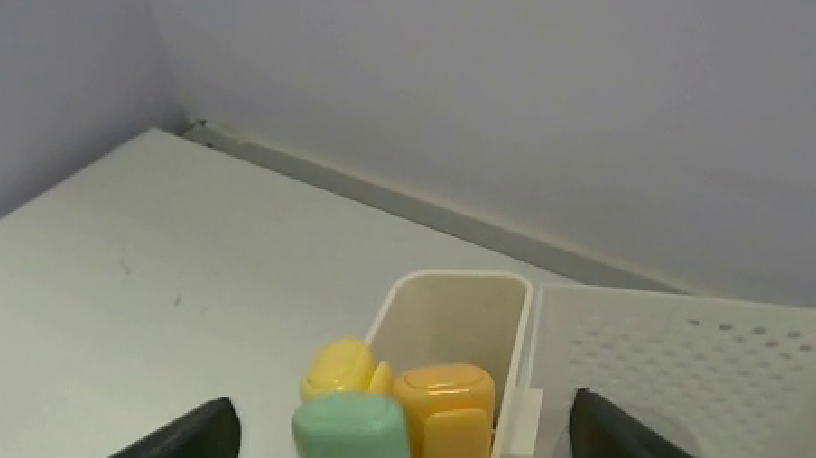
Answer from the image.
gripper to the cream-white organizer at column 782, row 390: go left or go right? Right.
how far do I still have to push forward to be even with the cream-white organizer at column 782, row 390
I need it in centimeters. Approximately 7.9 cm.
